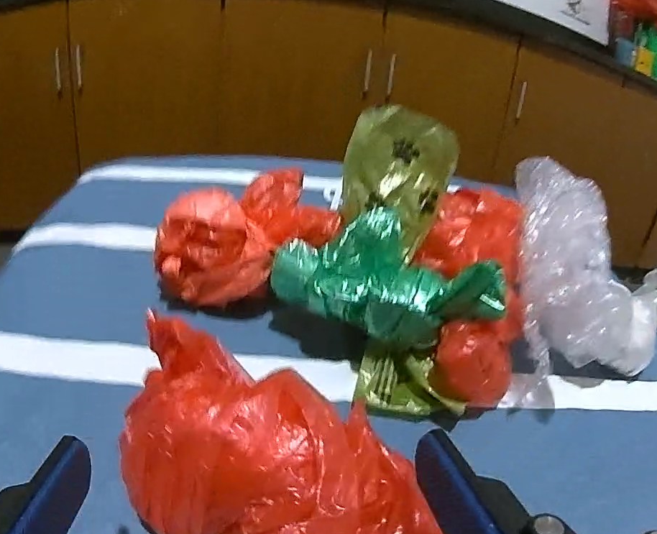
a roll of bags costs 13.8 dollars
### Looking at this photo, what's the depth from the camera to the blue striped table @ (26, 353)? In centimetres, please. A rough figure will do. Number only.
20

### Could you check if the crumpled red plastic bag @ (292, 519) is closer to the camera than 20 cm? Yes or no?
Yes

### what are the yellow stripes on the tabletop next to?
the stripes are white, not yellow, and they're next to blue ones

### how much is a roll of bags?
13.8 dollars

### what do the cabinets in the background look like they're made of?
brown wood

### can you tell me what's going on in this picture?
a bunch of crumpled bags in different colors sits on a striped surface in front of some cabinets, with gripper fingers showing at the bottom.

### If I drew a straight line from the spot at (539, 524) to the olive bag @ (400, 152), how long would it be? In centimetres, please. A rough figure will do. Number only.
21

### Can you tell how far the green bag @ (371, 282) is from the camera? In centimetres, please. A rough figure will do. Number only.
21

